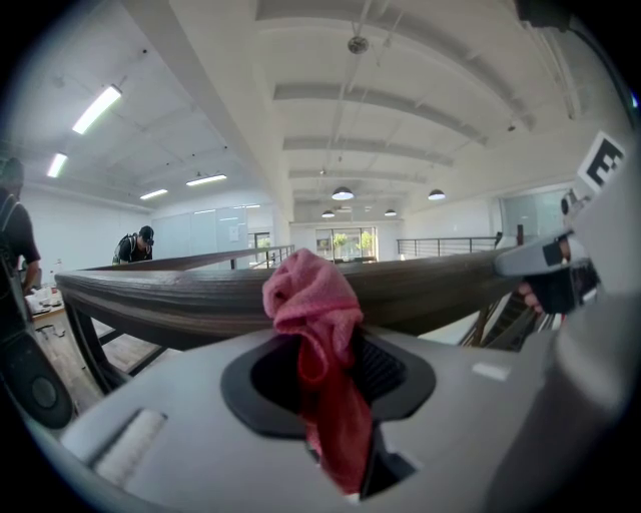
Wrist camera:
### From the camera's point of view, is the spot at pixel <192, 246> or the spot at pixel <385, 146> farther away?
The spot at pixel <192, 246>

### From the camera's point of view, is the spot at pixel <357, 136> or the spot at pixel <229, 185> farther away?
The spot at pixel <229, 185>

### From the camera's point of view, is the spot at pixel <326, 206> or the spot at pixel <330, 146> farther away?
The spot at pixel <326, 206>

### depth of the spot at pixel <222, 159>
3.47 m

